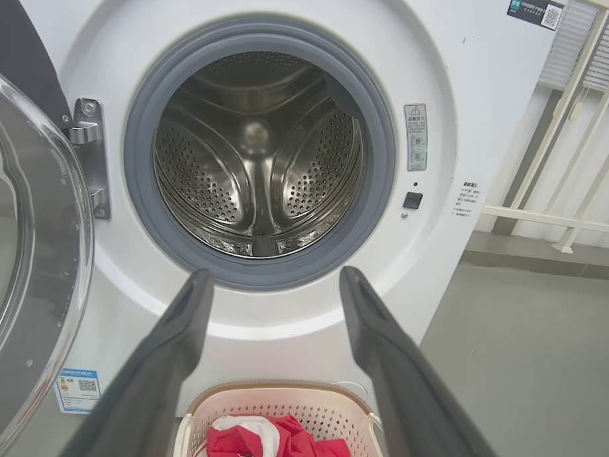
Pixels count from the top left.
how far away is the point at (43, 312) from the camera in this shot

10.3 inches

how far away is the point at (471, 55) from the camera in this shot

15.0 inches

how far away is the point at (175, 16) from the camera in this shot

13.2 inches

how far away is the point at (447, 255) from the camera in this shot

19.3 inches

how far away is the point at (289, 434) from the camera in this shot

16.0 inches

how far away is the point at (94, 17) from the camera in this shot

12.2 inches

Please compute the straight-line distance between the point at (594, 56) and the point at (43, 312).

72.9 inches

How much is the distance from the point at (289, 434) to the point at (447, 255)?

13.3 inches

